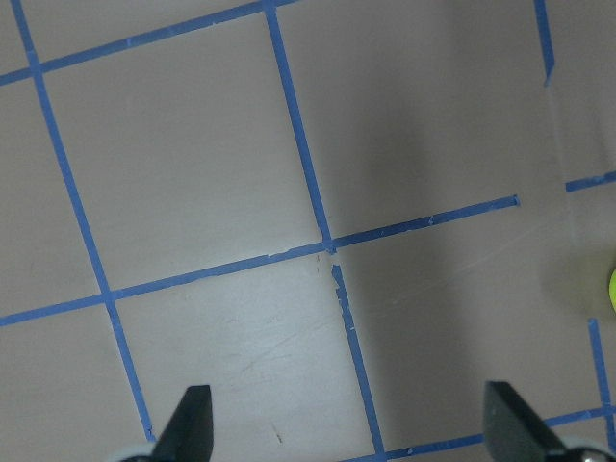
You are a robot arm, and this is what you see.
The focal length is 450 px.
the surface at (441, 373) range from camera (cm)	46.3
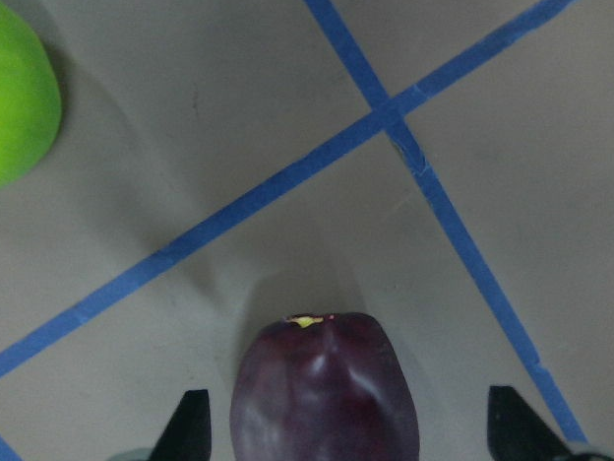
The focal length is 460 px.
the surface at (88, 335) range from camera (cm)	20.8
